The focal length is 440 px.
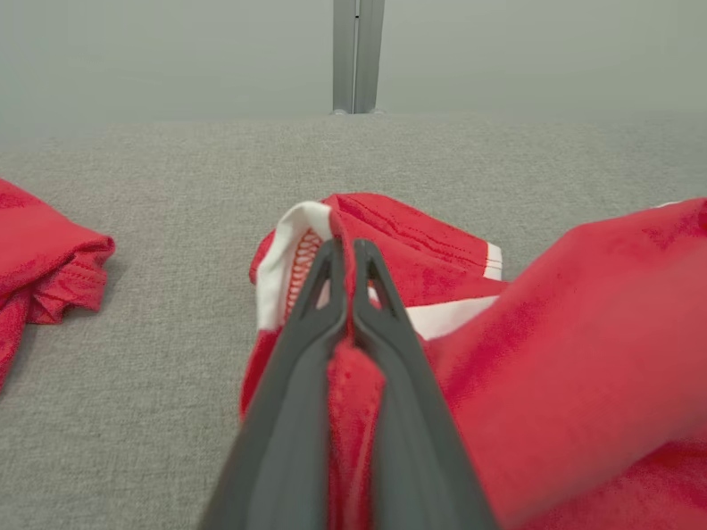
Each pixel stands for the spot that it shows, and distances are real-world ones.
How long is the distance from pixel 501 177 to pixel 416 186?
64 millimetres

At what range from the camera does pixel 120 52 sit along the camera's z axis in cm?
58.5

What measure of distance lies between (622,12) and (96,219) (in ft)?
2.594

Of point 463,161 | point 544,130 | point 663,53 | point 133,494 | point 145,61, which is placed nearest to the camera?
point 133,494

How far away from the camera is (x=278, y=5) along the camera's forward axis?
579mm

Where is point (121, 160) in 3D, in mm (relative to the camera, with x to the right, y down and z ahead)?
(-173, -78, 312)

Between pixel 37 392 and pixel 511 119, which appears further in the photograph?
pixel 511 119

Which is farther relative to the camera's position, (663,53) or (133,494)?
(663,53)

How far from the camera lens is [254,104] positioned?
668mm

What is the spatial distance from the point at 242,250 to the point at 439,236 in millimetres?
107

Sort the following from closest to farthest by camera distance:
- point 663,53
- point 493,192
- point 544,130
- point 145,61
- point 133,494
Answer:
point 133,494 < point 493,192 < point 544,130 < point 145,61 < point 663,53

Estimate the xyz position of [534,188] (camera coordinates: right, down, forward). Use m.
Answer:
(0.123, -0.052, 0.299)

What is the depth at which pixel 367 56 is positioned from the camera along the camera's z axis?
0.647m

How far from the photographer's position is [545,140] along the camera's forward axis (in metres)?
0.361

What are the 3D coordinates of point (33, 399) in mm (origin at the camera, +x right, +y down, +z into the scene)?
(-131, 55, 174)

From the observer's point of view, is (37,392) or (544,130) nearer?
(37,392)

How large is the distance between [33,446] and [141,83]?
1.981 ft

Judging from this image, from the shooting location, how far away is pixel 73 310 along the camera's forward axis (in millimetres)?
206

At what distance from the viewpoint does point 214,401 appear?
179 millimetres

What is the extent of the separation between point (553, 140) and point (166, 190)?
0.307 m

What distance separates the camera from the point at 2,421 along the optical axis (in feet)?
0.548

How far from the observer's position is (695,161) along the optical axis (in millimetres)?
344

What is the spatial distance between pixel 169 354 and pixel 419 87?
0.628 metres
